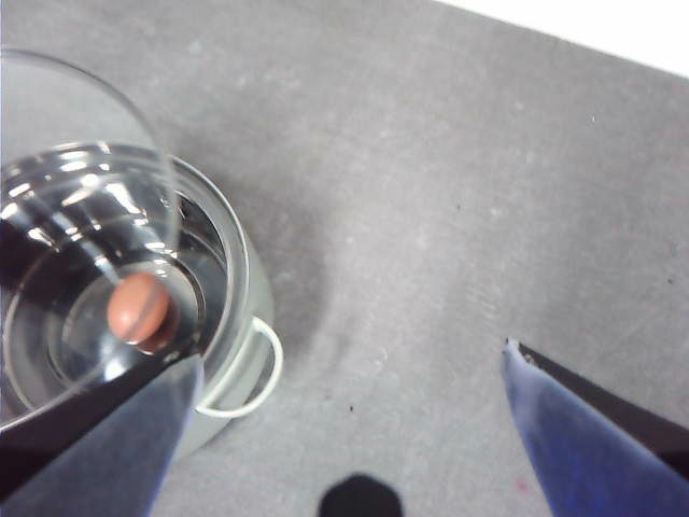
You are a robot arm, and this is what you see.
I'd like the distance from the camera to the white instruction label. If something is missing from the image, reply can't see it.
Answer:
can't see it
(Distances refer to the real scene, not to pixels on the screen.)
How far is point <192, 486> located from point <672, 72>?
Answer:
28.5 inches
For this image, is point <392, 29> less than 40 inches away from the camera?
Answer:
yes
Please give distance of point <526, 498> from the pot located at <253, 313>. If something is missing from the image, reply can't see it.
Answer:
11.2 inches
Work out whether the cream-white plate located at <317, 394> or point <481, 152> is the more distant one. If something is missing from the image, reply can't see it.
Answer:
can't see it
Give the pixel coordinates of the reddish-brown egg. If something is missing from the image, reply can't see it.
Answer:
<141, 308>
